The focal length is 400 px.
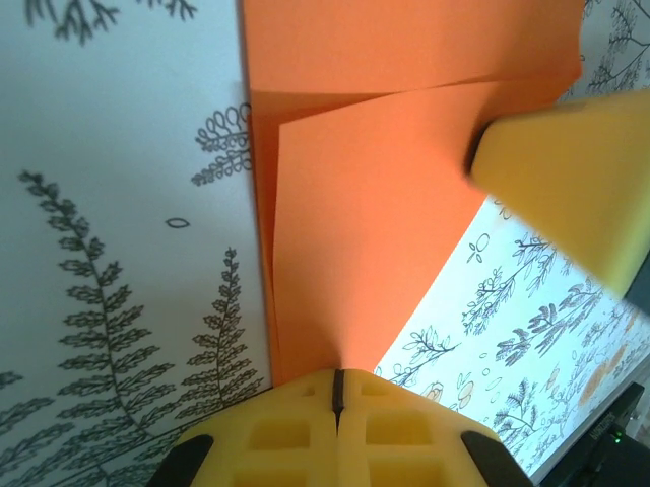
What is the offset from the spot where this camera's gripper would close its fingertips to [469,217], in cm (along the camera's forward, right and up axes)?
(0.9, 3.5, 4.1)

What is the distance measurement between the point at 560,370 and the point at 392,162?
20.3 cm

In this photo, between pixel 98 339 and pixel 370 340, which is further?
pixel 370 340

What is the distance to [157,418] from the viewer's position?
2.68 inches

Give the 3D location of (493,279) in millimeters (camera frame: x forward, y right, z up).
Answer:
(126, 53, -11)

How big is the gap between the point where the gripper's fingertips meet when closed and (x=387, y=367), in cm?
1.9

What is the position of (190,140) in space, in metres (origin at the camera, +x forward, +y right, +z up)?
(0.055, -0.019, 0.014)

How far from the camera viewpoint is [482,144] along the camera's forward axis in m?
0.09

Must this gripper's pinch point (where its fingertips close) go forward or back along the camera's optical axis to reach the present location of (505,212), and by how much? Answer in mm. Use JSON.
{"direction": "forward", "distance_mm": 22}

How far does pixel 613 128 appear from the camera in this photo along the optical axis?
67 mm

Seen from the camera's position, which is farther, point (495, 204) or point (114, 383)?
point (495, 204)

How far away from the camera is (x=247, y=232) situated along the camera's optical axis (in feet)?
0.21

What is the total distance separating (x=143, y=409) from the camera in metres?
0.07

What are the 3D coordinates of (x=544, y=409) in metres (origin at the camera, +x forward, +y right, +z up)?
(0.230, 0.127, -0.097)

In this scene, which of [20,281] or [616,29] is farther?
[616,29]

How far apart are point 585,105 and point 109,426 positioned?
10.1 cm

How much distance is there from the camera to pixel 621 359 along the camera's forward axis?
32.3cm

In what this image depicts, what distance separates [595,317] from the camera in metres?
0.22

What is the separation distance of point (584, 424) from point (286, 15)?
40.4 cm

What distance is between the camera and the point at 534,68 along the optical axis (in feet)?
0.31

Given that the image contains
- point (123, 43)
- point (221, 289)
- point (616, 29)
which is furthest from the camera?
point (616, 29)

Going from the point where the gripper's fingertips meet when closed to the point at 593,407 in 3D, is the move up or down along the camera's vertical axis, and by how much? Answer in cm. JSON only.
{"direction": "down", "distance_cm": 10.3}

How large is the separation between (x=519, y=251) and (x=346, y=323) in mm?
75

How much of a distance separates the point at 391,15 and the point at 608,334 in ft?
0.92

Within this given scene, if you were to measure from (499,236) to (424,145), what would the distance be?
5.2 cm

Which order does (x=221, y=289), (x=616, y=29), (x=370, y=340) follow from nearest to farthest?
(x=221, y=289), (x=370, y=340), (x=616, y=29)

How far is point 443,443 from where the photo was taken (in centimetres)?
6.0
